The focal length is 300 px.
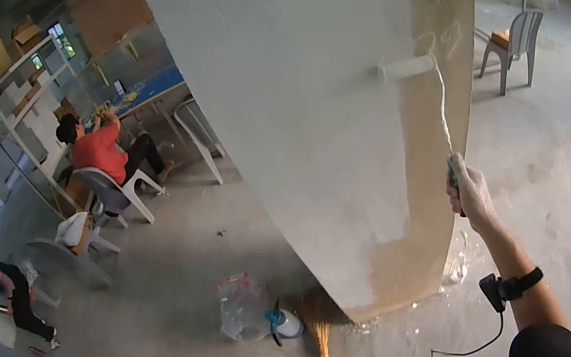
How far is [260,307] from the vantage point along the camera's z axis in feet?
5.194

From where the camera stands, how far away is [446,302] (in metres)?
1.359

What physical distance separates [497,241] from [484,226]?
0.111ft

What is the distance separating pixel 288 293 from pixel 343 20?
1.586 metres

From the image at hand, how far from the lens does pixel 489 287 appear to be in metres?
0.402

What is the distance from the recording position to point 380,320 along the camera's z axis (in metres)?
1.444

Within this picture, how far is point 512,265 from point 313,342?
4.459ft

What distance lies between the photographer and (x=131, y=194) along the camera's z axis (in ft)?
7.905

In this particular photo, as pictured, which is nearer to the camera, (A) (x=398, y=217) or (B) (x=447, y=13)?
(B) (x=447, y=13)

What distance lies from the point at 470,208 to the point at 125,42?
10.559ft

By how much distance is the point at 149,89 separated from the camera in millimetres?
2551

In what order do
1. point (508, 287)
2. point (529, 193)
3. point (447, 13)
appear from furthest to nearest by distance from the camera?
1. point (529, 193)
2. point (447, 13)
3. point (508, 287)

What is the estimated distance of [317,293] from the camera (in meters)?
1.701

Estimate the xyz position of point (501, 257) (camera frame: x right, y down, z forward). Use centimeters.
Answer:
(33.2, 13.1, 37.2)

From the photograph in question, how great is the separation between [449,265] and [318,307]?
78.6 cm

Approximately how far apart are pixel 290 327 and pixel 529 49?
9.497 feet

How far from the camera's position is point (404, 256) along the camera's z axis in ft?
3.189

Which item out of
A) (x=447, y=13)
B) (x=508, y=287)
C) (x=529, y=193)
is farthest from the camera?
(x=529, y=193)

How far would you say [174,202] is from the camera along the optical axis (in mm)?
2615

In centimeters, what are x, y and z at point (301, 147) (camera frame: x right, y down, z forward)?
(2.8, -5.6, 55.0)

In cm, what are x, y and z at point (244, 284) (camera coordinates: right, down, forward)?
(-26.3, 61.8, 169.8)

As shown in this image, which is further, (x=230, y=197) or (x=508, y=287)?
(x=230, y=197)

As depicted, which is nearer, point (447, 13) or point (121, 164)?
point (447, 13)
